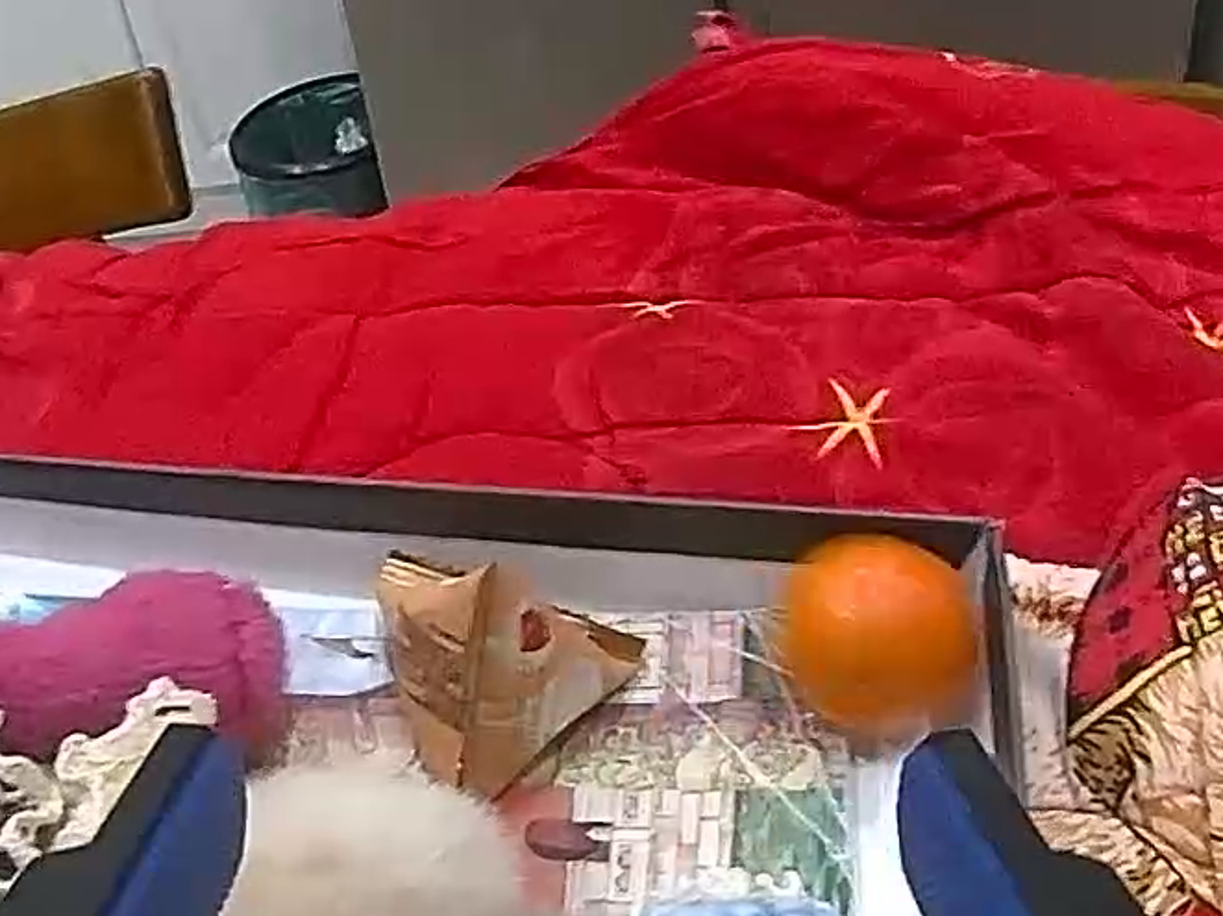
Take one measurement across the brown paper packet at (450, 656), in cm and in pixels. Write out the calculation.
Real span ≈ 4.4 cm
Edges: (381, 617), (577, 728)
Apparent span = √((577 - 381)² + (728 - 617)²) = 225 px
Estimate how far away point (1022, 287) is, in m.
0.31
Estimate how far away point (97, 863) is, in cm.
8.8
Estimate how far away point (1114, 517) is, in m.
0.24
